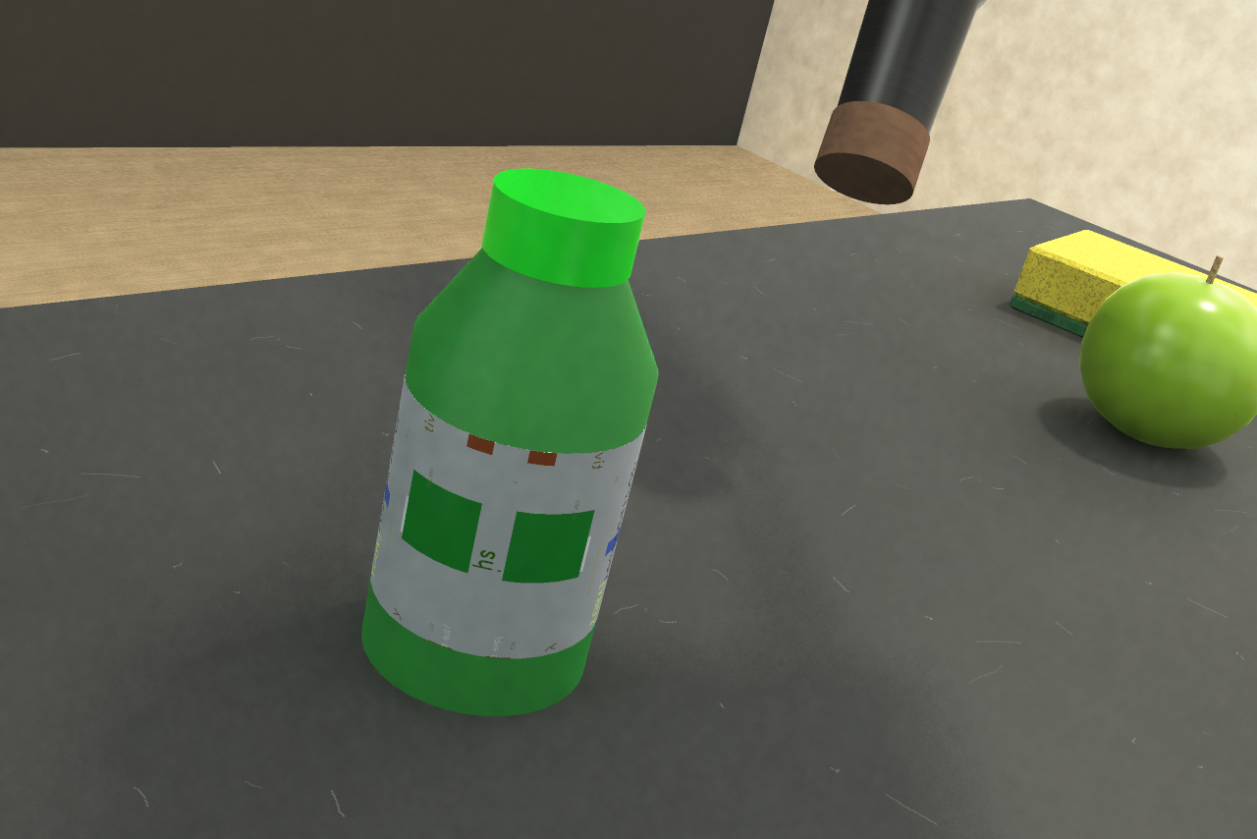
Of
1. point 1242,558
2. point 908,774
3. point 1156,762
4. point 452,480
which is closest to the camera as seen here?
point 452,480

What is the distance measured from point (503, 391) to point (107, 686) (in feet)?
0.32

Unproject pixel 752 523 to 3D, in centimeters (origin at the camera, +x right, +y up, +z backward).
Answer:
(3.5, -2.9, -39.5)

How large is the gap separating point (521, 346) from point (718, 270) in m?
0.34

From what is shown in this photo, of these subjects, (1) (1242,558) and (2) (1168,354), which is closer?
(1) (1242,558)

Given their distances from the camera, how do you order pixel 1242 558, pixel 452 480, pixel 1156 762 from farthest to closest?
pixel 1242 558 → pixel 1156 762 → pixel 452 480

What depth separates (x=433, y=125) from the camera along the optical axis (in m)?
3.26

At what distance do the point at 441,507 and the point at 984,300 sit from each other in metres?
0.43

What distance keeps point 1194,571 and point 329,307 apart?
29.1cm

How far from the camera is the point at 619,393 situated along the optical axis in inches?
10.51

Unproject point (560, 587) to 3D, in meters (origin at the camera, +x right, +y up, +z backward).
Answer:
(-0.014, -0.034, -0.282)

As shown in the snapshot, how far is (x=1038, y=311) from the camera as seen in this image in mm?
635

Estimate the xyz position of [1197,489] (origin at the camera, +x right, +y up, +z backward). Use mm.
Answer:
(202, -25, -493)

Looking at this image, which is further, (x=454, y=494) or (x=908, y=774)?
(x=908, y=774)

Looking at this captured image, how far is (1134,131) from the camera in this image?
313.8cm

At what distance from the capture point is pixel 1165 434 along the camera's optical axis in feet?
1.65

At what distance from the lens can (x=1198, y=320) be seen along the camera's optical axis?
487 mm

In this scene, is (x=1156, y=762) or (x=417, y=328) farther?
(x=1156, y=762)

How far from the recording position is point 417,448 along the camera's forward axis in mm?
273

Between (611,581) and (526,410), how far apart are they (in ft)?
0.33

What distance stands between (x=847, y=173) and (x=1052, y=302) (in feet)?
0.85

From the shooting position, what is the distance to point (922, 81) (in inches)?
15.74

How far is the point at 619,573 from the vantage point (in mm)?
354
